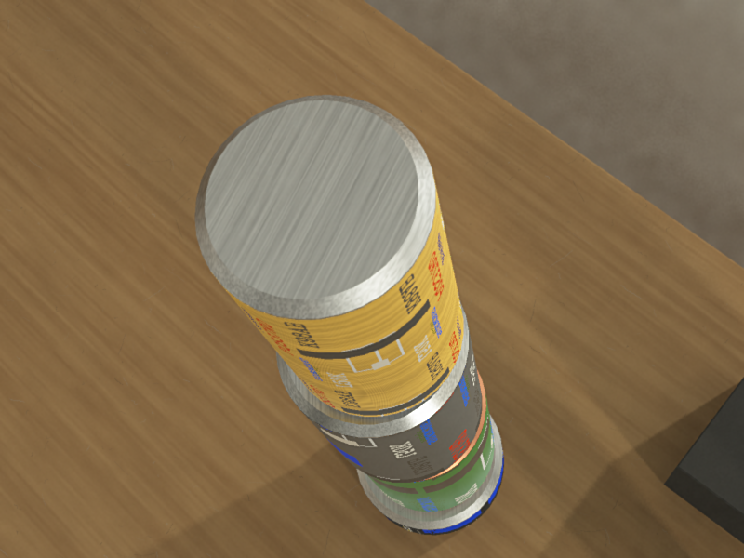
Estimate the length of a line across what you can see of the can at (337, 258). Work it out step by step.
Actual span ≈ 6.5 cm
Edge pixels: (256, 326), (434, 178)
Span in pixels = √((434 − 256)² + (326 − 178)²) = 231 px
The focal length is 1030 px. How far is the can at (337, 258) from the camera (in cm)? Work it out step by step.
Distance from the camera = focal length × actual span / span in pixels = 1030 × 6.5 / 231 = 29.0 cm
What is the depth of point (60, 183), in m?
0.73
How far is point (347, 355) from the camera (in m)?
0.30
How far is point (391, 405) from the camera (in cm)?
35.7
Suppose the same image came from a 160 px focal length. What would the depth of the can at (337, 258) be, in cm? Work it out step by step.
Distance from the camera = focal length × actual span / span in pixels = 160 × 6.5 / 231 = 4.5 cm
